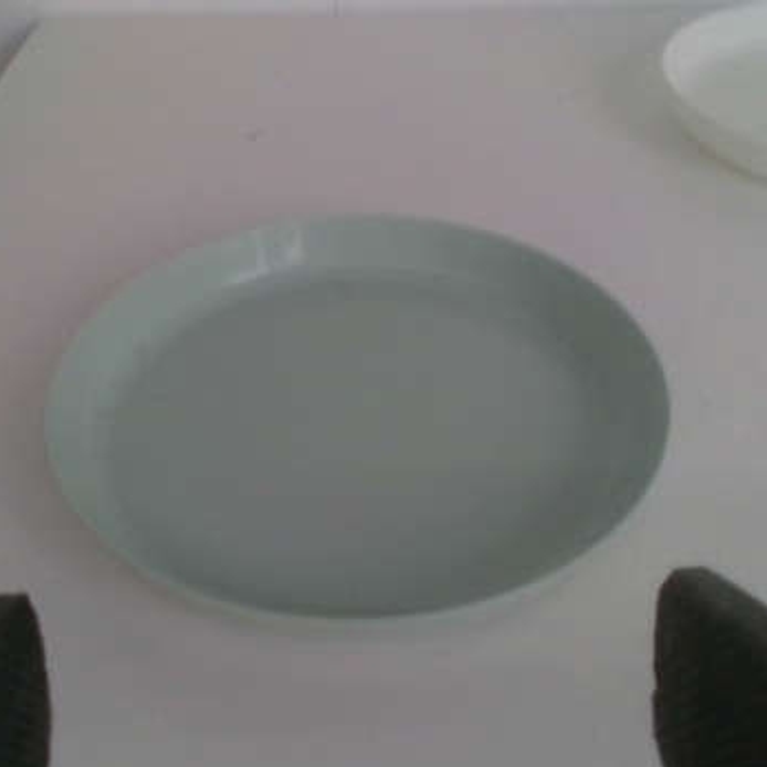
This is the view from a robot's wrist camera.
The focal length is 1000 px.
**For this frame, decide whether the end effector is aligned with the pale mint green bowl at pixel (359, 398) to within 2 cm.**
Nope

